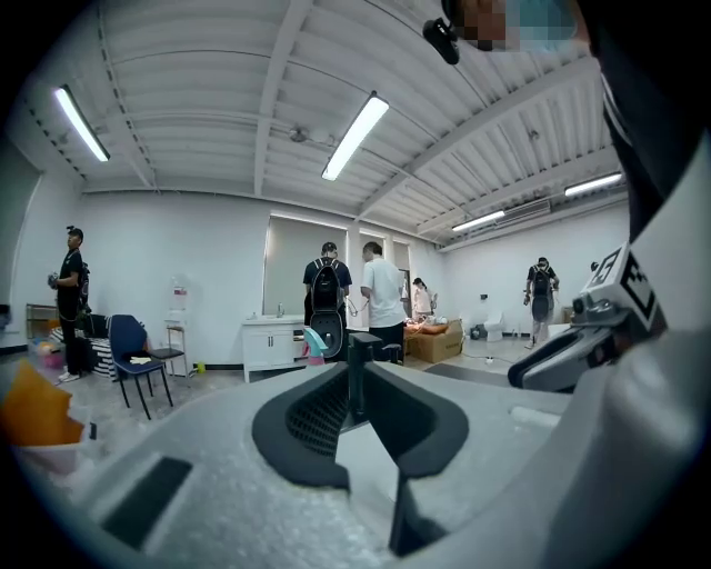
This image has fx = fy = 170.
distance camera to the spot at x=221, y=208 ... 7 ft
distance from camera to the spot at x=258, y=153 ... 5 ft
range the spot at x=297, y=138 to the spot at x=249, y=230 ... 6 ft
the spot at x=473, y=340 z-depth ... 12 ft
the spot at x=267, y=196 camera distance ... 8 ft
